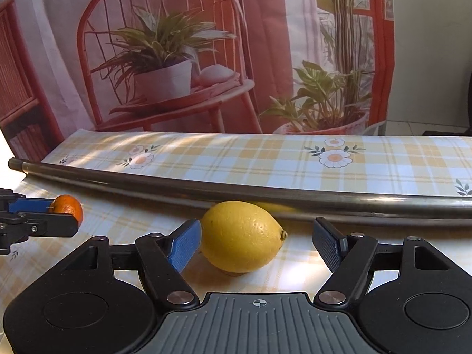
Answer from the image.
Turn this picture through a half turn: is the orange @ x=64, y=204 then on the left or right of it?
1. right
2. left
1.
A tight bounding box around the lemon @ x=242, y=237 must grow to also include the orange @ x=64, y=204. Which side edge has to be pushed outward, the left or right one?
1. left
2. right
1.
